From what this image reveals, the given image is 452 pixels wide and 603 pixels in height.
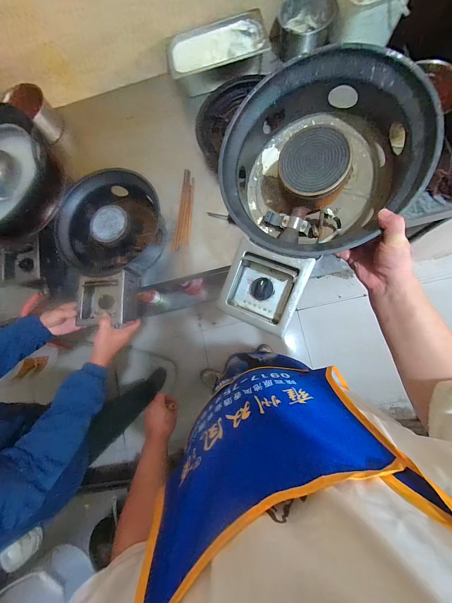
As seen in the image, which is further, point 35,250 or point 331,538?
point 35,250

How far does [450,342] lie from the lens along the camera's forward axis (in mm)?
342

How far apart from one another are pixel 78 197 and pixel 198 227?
37.7cm

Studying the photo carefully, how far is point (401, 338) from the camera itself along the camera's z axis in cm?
36.9

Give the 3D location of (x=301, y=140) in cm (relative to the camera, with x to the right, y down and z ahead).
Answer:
(13.0, -27.9, 40.5)

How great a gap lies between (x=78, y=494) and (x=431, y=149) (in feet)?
5.083

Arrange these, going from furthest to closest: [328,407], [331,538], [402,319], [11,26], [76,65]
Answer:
[76,65] > [11,26] > [402,319] > [328,407] > [331,538]

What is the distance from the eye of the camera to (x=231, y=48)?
77.4 cm

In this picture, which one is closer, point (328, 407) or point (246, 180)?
point (328, 407)

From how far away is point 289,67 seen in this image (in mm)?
397

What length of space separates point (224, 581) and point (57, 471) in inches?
18.32

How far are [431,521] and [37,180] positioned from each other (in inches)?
40.08

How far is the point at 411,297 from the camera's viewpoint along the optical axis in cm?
35.6

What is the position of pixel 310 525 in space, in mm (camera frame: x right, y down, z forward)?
(65, 173, 189)

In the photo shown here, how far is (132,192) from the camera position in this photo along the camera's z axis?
2.472 ft

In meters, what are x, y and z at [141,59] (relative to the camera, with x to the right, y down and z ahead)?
(-0.300, -0.853, 0.809)

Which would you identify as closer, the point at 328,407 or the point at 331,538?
the point at 331,538

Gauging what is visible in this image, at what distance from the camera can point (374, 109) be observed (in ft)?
1.407

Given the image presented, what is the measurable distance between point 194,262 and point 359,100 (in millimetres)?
533

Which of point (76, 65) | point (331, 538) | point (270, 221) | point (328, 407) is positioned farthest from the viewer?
point (76, 65)

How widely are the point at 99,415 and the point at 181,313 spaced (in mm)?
702

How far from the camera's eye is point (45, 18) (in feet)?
2.191

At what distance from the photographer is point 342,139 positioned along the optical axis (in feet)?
1.272
